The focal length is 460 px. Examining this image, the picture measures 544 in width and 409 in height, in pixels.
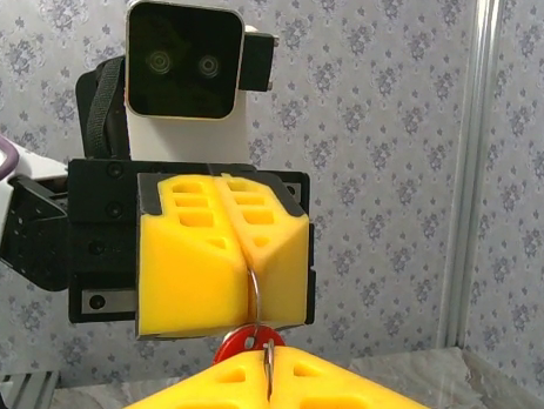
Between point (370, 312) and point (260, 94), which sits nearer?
point (260, 94)

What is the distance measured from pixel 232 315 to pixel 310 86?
0.70 m

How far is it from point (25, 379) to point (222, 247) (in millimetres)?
737

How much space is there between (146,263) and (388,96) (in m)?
0.76

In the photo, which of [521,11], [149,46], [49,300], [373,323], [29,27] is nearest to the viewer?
[149,46]

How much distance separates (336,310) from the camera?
85.6 cm

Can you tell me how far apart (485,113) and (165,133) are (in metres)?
0.79

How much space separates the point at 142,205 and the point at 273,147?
64.3 centimetres

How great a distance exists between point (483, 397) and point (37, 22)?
0.86 meters

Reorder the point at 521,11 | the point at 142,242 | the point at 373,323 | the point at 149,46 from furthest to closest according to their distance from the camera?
1. the point at 373,323
2. the point at 521,11
3. the point at 149,46
4. the point at 142,242

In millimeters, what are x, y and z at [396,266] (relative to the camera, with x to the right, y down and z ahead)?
(236, 117, 875)

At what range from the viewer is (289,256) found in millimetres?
126

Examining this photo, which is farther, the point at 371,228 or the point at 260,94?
the point at 371,228

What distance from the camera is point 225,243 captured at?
12.1 cm

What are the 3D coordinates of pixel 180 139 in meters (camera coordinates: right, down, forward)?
(-0.039, -0.028, 0.193)

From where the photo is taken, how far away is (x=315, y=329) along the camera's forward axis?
0.85 m

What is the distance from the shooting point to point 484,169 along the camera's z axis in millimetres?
852

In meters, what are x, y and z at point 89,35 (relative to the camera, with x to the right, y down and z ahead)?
(-0.266, -0.247, 0.660)

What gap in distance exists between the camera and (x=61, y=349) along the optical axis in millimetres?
725

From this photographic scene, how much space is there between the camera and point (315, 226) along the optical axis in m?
0.81

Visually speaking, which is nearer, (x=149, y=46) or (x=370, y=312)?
(x=149, y=46)

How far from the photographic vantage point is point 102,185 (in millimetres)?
172

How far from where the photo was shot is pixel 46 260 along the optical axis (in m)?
0.28
